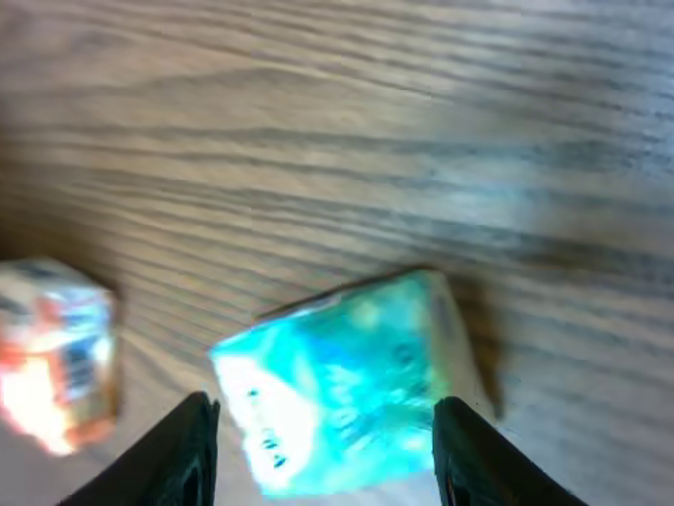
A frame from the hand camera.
[request] Depth reading at the teal packet (centimetres)? Round it. Number only.
[reply] 12
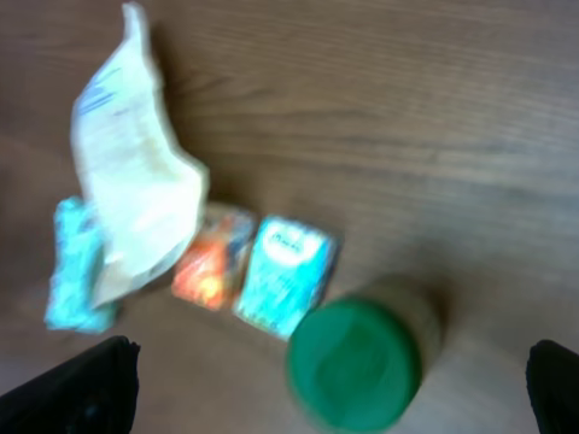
[request] Depth reading at the small teal packet at pixel (70,315) (centimetres)? Round it. Number only.
[reply] 36
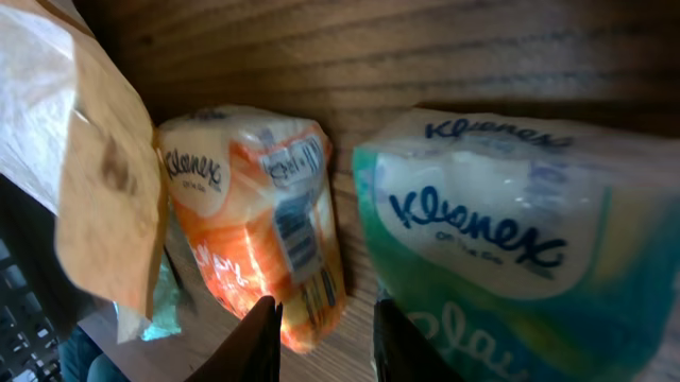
[request] Depth reading at the teal packet at pixel (521,207) (centimetres)? Round it. Number only.
[reply] 6
